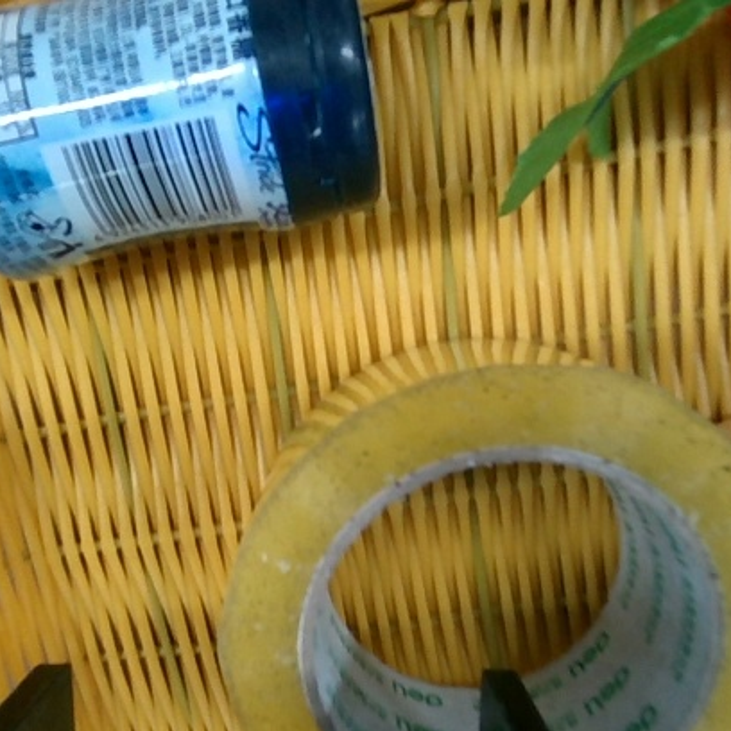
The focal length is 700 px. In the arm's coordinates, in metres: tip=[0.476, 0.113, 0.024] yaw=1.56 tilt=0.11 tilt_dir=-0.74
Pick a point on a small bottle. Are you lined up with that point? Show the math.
Small bottle: at (79, 129)
Where the gripper would land: (283, 685)
Offset right in the picture ~ -0.028 m
Offset up in the picture ~ 0.119 m
Picture right, in the arm's axes = (cos(yaw), sin(yaw)) = (cos(1.56), sin(1.56)) = (0.011, 1.000)
Picture up, in the arm's axes = (-sin(yaw), cos(yaw)) = (-1.000, 0.011)
Move = offset right * picture right + offset up * picture up = -0.028 * (0.011, 1.000) + 0.119 * (-1.000, 0.011) = (-0.119, -0.027) m
Target = tip + move = (0.476, 0.113) + (-0.119, -0.027) = (0.357, 0.086) m
Length of the move = sqrt((-0.119)**2 + (-0.027)**2) = 0.122 m
Lined up (within 0.02 m)? 0.122 >= 0.02, so no
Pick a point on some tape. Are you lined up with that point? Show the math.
Tape: at (679, 681)
Where the gripper would land: (283, 685)
Offset right in the picture ~ 0.085 m
Offset up in the picture ~ 0.011 m
Picture right, in the arm's axes = (cos(yaw), sin(yaw)) = (cos(1.56), sin(1.56)) = (0.011, 1.000)
Picture up, in the arm's axes = (-sin(yaw), cos(yaw)) = (-1.000, 0.011)
Move = offset right * picture right + offset up * picture up = 0.085 * (0.011, 1.000) + 0.011 * (-1.000, 0.011) = (-0.010, 0.085) m
Target = tip + move = (0.476, 0.113) + (-0.010, 0.085) = (0.466, 0.198) m
Length of the move = sqrt((-0.010)**2 + 0.085**2) = 0.086 m
Lined up (within 0.02 m)? 0.086 >= 0.02, so no
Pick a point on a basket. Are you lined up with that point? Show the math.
Basket: at (8, 473)
Where the gripper would land: (283, 685)
Offset right in the picture ~ -0.074 m
Offset up in the picture ~ 0.046 m
Picture right, in the arm's axes = (cos(yaw), sin(yaw)) = (cos(1.56), sin(1.56)) = (0.011, 1.000)
Picture up, in the arm's axes = (-sin(yaw), cos(yaw)) = (-1.000, 0.011)
Move = offset right * picture right + offset up * picture up = -0.074 * (0.011, 1.000) + 0.046 * (-1.000, 0.011) = (-0.047, -0.073) m
Target = tip + move = (0.476, 0.113) + (-0.047, -0.073) = (0.429, 0.040) m
Length of the move = sqrt((-0.047)**2 + (-0.073)**2) = 0.087 m
Lined up (within 0.02 m)? 0.087 >= 0.02, so no
